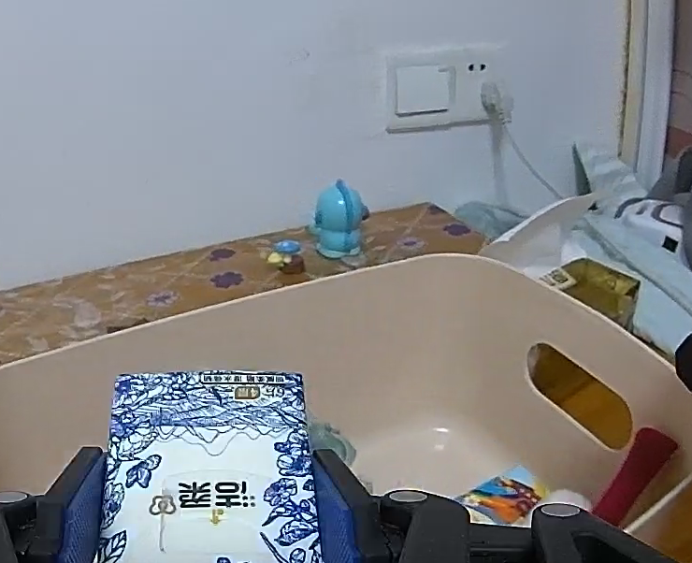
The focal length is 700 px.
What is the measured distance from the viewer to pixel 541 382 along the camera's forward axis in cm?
42.9

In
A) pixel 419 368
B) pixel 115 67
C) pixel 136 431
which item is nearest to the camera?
pixel 136 431

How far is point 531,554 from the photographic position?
9.5cm

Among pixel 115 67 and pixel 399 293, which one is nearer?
pixel 399 293

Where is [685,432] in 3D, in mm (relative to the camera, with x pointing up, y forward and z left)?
(-63, 276, -152)

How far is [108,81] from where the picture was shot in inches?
22.93

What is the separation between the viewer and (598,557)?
0.296 feet

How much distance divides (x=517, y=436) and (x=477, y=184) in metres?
0.494

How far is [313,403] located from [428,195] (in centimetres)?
47.0

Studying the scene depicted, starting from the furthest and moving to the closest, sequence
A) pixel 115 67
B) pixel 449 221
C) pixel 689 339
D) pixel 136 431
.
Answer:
pixel 449 221 → pixel 115 67 → pixel 689 339 → pixel 136 431

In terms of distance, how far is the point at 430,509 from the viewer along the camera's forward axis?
4.03 inches

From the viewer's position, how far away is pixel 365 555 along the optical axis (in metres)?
0.103

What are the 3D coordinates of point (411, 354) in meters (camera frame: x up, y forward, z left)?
(-0.042, 0.404, -0.039)

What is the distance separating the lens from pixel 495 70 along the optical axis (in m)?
0.785

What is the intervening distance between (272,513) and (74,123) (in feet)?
1.769

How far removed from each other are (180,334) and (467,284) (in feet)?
0.534

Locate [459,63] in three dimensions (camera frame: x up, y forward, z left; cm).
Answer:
(24.2, 75.4, -13.4)

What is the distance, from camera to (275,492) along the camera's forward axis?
13.3cm

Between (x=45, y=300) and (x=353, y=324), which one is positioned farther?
(x=45, y=300)

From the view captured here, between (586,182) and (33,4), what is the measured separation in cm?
71.0

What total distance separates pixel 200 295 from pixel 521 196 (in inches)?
18.45

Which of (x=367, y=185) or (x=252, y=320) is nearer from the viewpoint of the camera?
(x=252, y=320)

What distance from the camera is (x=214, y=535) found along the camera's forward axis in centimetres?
12.4
